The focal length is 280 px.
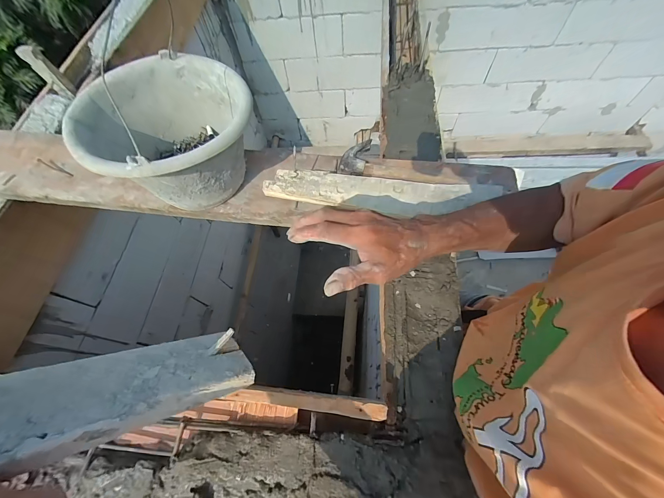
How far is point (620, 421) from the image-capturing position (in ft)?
0.490

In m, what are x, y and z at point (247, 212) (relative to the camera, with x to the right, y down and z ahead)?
(-0.157, -0.068, 0.529)

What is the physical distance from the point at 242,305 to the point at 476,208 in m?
1.696

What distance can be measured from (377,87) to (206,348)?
2.018m

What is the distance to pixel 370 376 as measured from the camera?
1.216 metres

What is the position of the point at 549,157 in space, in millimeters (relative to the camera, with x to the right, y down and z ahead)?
(1592, -667, 2071)

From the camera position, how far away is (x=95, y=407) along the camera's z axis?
227 millimetres

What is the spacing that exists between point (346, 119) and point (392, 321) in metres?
1.990

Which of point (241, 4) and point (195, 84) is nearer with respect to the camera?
point (195, 84)

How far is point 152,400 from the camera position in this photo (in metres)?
0.243

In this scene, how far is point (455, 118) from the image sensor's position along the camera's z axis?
210.7cm

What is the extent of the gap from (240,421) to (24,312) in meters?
0.661

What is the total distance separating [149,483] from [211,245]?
1.370m

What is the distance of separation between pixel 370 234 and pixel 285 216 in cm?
27.8

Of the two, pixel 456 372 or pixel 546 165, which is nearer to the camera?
pixel 456 372

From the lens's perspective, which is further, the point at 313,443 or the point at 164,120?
the point at 164,120

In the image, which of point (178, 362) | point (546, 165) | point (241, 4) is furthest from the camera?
point (546, 165)

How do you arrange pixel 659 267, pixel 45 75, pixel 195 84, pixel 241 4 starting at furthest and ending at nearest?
pixel 241 4, pixel 45 75, pixel 195 84, pixel 659 267

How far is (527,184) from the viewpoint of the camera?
75.88 inches

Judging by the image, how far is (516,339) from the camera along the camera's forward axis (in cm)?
33.2

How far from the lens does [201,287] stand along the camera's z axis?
5.215 ft

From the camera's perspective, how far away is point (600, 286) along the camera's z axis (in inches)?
8.28

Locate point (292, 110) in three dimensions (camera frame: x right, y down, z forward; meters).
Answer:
(-0.292, -1.023, 2.089)
